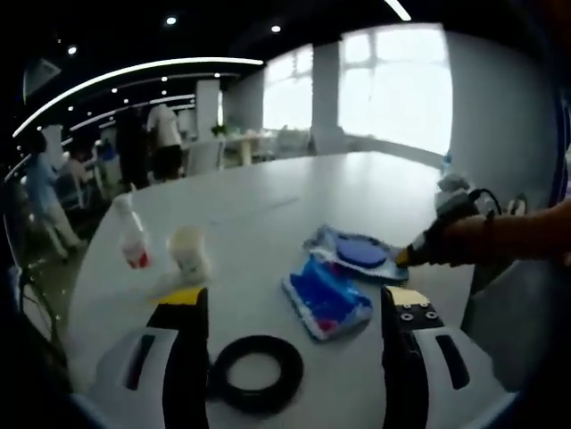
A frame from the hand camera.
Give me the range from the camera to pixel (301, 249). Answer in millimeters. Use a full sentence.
Relative to the camera, pixel (301, 249) sits at a depth of 390 millimeters.
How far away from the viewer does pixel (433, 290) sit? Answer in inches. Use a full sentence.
Pixel (433, 290) has a depth from the camera of 10.1 inches.
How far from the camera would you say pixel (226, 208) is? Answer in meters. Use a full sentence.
Pixel (226, 208) has a depth from the camera of 0.565 meters.
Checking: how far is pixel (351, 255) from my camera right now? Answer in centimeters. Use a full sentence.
The distance from the camera to pixel (351, 255) is 34.8 centimeters.
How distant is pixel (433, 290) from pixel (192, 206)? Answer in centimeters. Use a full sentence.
distance from pixel (192, 206) to pixel (433, 290) is roughly 70.0 centimeters
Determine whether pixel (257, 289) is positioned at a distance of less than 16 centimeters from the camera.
nope
